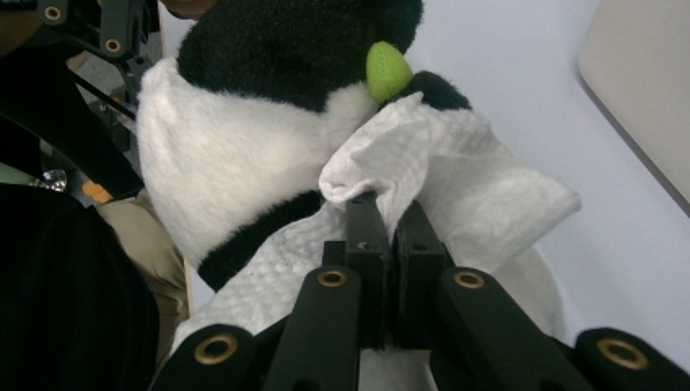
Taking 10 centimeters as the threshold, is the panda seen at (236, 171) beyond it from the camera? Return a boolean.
true
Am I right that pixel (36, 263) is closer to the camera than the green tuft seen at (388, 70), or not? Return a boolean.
false
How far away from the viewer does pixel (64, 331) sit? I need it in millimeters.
286 millimeters
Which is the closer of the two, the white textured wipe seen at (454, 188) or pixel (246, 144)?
the white textured wipe seen at (454, 188)
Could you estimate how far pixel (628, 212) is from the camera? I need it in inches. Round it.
8 inches
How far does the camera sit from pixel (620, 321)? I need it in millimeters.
189 millimeters
